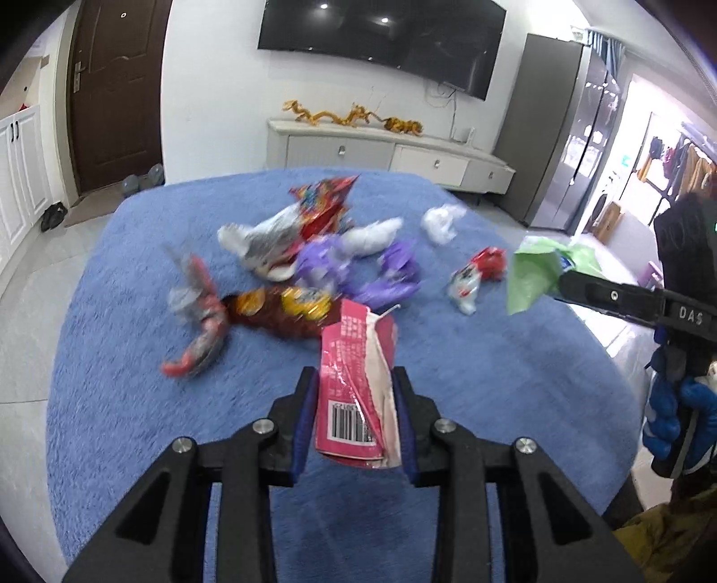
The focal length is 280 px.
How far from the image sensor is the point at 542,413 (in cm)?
17.9

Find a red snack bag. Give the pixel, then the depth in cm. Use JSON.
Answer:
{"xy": [327, 202], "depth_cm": 25.6}

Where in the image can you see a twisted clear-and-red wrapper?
(213, 324)

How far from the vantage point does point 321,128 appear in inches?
44.16

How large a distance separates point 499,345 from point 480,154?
2024 millimetres

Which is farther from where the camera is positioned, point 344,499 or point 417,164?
point 417,164

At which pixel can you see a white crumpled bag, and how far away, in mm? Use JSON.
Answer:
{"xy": [438, 221], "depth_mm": 327}

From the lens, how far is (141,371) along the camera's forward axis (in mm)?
151

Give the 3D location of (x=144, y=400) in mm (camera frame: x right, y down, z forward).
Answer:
(-142, 66, 137)

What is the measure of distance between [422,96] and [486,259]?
171.3 cm

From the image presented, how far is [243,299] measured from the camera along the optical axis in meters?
0.189

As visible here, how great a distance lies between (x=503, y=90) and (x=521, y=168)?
0.691 metres

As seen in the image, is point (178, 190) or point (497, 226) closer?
point (178, 190)

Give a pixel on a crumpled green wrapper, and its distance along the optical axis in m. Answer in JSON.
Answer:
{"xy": [536, 277], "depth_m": 0.135}

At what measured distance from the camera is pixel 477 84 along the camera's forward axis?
52.22 inches

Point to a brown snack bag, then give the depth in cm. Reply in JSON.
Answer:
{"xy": [278, 309], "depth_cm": 18.0}

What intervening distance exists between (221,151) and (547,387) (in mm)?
1617

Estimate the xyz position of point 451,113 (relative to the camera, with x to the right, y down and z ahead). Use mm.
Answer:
(685, -1342, 1531)

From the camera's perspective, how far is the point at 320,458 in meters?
0.141

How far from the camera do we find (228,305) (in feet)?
0.622

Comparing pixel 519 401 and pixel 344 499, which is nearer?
pixel 344 499

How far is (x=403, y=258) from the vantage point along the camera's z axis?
9.27 inches

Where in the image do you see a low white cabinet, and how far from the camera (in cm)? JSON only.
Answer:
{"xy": [386, 153], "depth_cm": 132.1}
